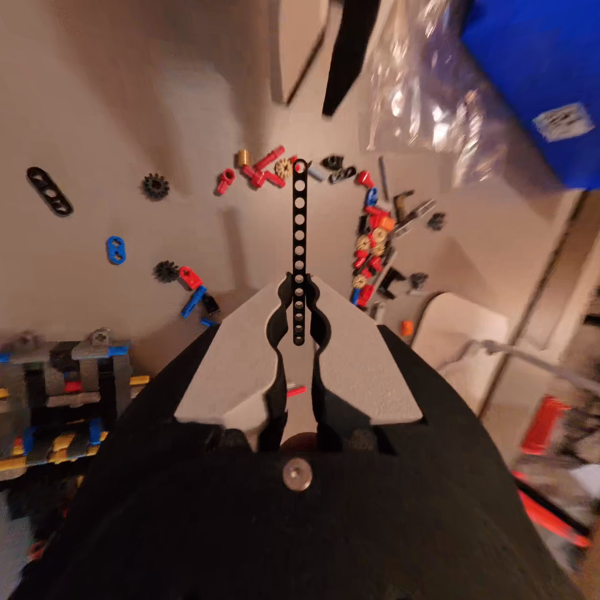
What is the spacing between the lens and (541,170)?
300 millimetres

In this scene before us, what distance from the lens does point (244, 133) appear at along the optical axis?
16.2 centimetres

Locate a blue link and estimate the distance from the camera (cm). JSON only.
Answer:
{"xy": [116, 249], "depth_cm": 14.4}

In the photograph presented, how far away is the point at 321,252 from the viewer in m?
0.204

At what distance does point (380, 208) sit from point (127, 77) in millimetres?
181

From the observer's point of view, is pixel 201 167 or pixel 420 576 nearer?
pixel 420 576

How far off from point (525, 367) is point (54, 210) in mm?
563

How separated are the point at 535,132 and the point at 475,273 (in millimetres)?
157

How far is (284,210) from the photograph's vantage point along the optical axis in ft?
0.602

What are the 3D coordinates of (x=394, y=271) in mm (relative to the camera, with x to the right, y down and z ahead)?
(86, -26, 229)

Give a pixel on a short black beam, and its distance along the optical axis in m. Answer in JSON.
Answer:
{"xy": [50, 191], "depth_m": 0.130}

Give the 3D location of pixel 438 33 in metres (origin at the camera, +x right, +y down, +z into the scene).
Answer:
(0.111, -0.214, 0.202)

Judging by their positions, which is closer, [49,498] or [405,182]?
[49,498]

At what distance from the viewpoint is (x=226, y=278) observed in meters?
0.177

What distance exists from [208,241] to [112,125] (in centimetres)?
7.5

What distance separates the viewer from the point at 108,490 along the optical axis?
0.164 ft

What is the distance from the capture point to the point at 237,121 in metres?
0.159

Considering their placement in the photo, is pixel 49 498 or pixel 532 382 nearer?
pixel 49 498

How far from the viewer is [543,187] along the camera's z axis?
0.309 m
